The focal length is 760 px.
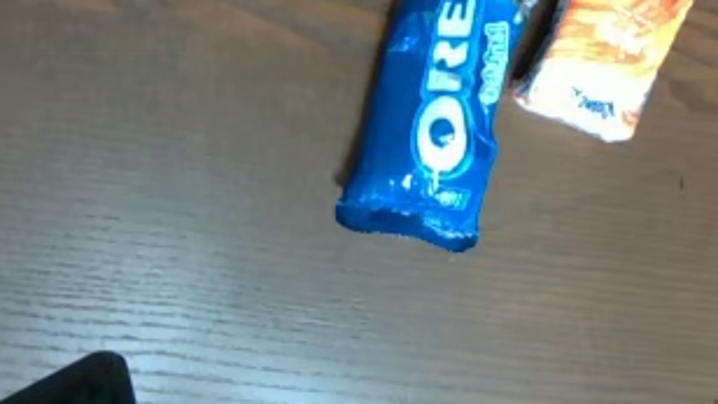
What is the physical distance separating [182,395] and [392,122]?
0.143 metres

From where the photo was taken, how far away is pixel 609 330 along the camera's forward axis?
1.162 ft

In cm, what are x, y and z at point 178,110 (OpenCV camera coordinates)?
(-7.0, -3.7, 31.5)

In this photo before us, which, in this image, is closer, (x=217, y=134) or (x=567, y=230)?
(x=217, y=134)

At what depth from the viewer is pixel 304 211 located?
32.8 cm

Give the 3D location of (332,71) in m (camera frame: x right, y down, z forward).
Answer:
(-0.010, -0.055, 0.319)

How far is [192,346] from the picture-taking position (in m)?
0.333

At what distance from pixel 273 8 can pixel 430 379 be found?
0.575ft

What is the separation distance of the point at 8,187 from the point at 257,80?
0.101m

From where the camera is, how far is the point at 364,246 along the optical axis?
0.334 meters

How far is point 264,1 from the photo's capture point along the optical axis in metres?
0.311

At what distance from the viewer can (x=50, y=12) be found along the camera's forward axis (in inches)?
11.97

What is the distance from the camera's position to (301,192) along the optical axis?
32.7cm

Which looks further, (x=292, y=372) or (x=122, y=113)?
(x=292, y=372)

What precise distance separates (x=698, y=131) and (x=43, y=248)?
28.7cm

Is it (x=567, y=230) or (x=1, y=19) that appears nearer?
(x=1, y=19)

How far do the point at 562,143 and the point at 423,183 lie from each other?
0.251ft

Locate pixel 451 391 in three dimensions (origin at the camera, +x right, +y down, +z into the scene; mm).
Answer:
(43, 85, 350)

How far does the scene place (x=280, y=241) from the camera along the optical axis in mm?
329

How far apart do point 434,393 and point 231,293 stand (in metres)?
0.100

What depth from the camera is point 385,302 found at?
0.339 m
